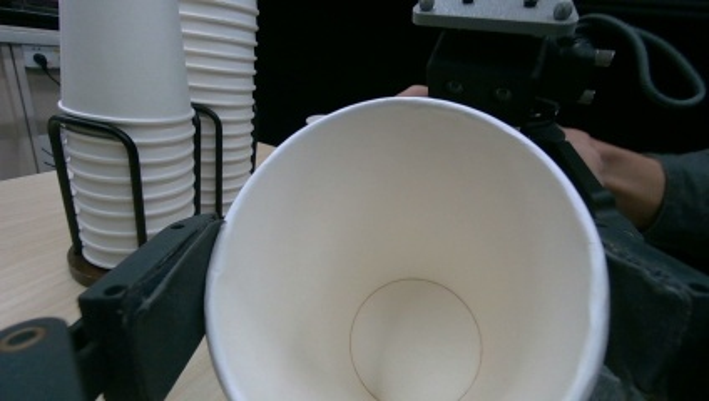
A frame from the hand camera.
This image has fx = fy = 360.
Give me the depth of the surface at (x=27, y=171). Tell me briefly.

It's roughly 41.7 inches from the lens.

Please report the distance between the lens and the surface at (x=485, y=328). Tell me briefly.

Estimated at 4.2 inches.

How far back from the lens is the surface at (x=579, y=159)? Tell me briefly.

About 5.8 inches.

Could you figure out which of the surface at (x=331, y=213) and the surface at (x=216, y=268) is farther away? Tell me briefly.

The surface at (x=331, y=213), it's more distant.

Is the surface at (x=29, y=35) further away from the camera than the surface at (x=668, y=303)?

Yes

